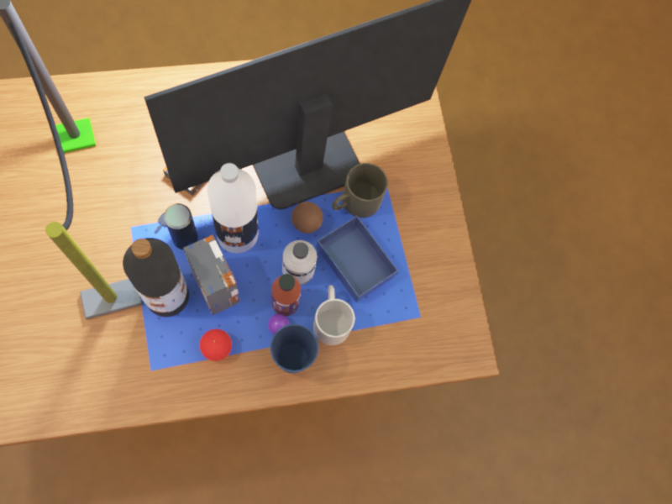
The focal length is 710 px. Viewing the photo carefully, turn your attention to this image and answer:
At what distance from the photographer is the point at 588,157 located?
242.2cm

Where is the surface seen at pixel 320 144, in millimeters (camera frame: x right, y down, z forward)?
(-32, -217, 1435)

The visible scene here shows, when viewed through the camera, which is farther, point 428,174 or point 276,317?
point 428,174

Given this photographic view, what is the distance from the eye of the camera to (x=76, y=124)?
5.011 feet

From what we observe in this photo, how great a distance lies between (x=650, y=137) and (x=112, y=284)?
192.5 centimetres

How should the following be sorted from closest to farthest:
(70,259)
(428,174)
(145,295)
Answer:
(70,259)
(145,295)
(428,174)

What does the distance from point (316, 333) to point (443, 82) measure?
1.350m

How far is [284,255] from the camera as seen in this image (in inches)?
54.62

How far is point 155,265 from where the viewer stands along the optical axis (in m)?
1.186

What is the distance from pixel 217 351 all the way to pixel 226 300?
0.100m

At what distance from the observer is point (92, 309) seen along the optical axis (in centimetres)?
140.5

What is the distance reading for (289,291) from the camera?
4.341 ft

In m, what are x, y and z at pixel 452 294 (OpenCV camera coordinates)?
(0.246, 0.090, 1.498)

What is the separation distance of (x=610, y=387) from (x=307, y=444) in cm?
94.3

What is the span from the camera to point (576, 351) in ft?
7.220

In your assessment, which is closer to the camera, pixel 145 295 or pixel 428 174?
pixel 145 295

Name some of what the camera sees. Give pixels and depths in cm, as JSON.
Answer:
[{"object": "can", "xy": [181, 225], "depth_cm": 135.1}, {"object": "ball", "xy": [307, 217], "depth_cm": 145.3}, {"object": "bottle", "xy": [286, 295], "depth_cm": 132.9}]

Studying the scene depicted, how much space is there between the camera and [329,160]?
1.559 metres
